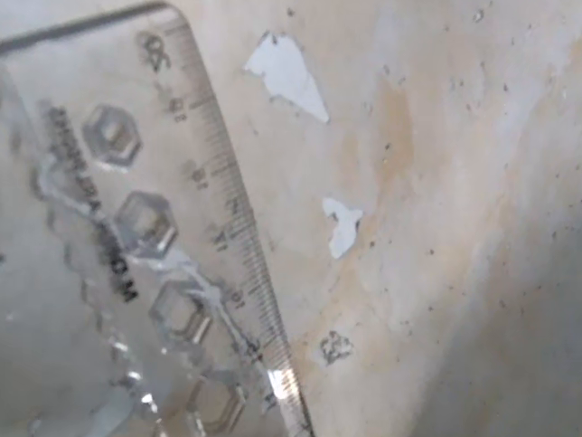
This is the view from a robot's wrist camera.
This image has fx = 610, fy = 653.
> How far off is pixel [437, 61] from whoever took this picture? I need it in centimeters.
roughly 14.1 centimeters
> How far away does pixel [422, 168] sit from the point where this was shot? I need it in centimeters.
roughly 13.7 centimeters
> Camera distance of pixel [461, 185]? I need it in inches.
roughly 5.9 inches
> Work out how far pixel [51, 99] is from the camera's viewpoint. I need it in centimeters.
roughly 8.2 centimeters
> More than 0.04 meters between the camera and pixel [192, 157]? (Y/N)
Y
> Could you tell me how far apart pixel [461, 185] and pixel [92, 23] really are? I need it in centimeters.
roughly 9.4 centimeters
